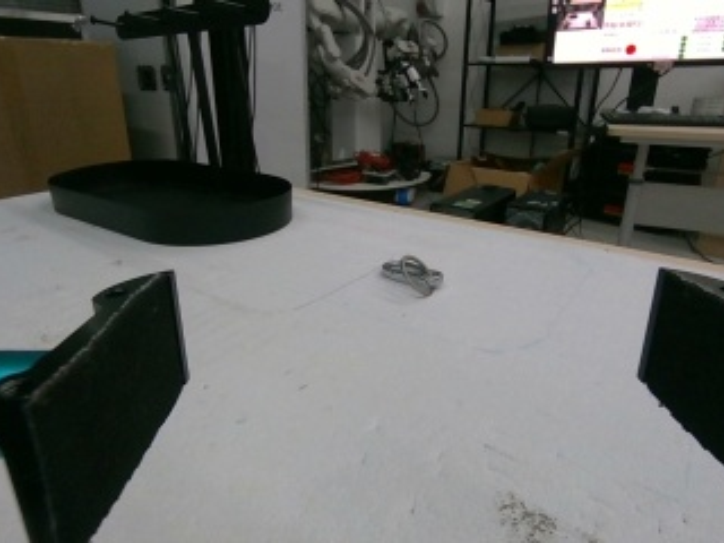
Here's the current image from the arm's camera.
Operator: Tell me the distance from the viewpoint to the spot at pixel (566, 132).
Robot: 281.3 cm.
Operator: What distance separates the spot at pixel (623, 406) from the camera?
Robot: 21.1 cm.
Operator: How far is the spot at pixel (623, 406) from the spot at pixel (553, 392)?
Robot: 2.8 cm.
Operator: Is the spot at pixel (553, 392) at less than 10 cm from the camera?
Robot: No.
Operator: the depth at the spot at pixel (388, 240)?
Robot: 41.9 cm.
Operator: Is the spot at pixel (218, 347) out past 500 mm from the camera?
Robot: No.
